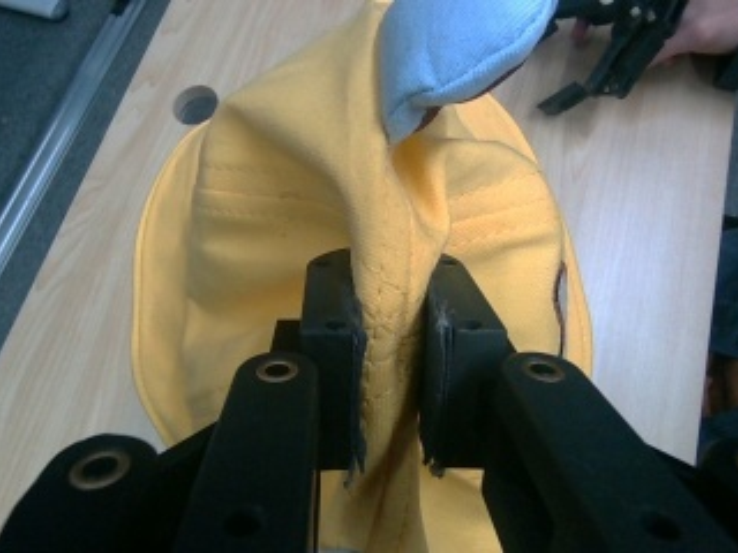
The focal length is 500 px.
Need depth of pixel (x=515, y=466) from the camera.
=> Maybe 7.2cm.
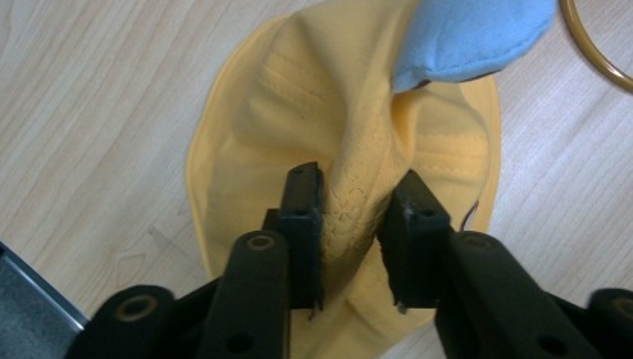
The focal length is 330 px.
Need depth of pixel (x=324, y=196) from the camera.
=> Maybe 9.2cm.
